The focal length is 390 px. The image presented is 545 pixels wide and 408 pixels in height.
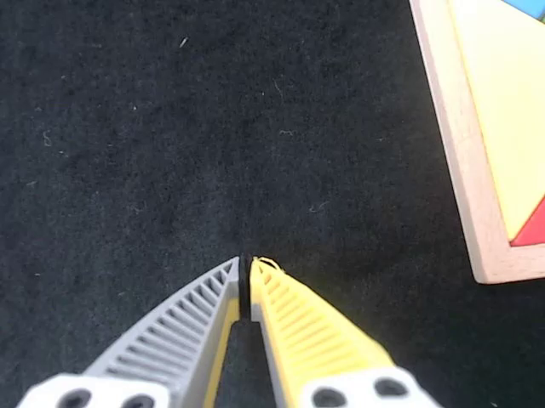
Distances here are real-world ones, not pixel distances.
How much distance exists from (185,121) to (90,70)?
0.141 feet

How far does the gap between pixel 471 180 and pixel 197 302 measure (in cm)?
9.5

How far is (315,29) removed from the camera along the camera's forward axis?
143 millimetres

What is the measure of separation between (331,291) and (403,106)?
0.229 ft

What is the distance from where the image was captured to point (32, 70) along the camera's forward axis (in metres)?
0.152

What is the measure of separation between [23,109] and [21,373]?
0.099 m

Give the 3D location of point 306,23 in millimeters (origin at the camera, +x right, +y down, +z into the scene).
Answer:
(16, -65, 143)

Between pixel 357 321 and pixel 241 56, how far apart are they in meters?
0.104

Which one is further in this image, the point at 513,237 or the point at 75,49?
the point at 75,49

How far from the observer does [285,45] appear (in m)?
0.143

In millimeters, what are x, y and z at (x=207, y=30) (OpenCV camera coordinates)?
(-21, -64, 147)

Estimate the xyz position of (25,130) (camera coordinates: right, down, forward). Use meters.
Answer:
(-0.092, -0.026, 0.150)

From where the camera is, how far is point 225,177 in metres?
0.141

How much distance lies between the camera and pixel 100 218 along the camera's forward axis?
144 mm

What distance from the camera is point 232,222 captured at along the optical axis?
0.456 ft

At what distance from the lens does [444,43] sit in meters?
0.133

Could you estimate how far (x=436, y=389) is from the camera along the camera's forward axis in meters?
0.127

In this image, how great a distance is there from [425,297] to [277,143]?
7.3 cm

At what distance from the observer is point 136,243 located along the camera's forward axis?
0.141 m

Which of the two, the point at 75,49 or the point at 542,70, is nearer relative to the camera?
the point at 542,70
